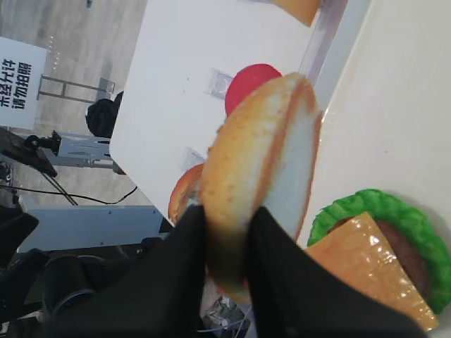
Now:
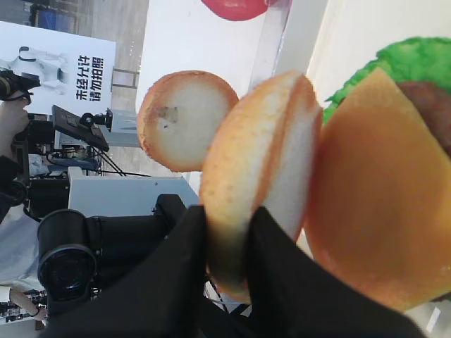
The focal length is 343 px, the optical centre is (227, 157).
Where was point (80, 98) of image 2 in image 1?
[1, 104]
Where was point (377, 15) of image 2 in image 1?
[350, 157]
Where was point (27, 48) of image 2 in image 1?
out of view
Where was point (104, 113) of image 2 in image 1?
[50, 135]
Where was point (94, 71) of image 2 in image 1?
[19, 77]
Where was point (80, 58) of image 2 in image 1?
[5, 62]
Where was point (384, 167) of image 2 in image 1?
[369, 273]
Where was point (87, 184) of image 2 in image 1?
[41, 213]
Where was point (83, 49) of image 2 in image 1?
[9, 53]
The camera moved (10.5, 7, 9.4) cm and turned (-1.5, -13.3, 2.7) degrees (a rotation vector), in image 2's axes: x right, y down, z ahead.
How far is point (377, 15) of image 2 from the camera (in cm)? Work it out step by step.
In image 1: (350, 157)
Lens distortion: small
Corrected for the turn = (350, 157) rotated by (1.5, 13.3, -2.7) degrees = (450, 139)
Disparity in y = 139 - 15 = 124 px
Pixels from centre = 139 - 157 = -18 px
Depth = (focal length · move down - pixels from centre · move ahead) / disparity = (343 · 7 - (-18) · 9.4) / 124 = (2401 - (-169.2)) / 124 = 2570.2 / 124 = 20.7 cm
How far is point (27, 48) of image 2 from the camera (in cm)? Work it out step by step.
In image 1: out of view, so can't triangulate
Estimated depth ≈ 223.3 cm
